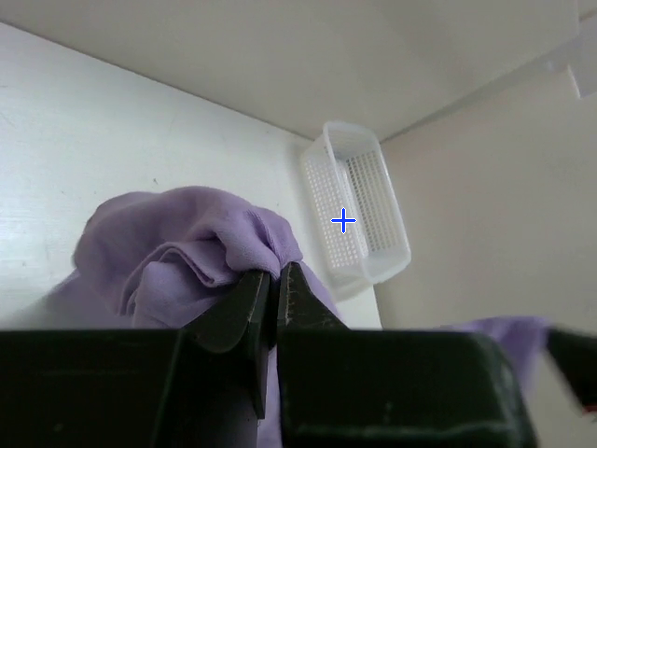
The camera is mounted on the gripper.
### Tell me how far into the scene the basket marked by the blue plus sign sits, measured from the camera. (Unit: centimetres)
73.0

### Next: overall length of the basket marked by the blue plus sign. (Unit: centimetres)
34.1

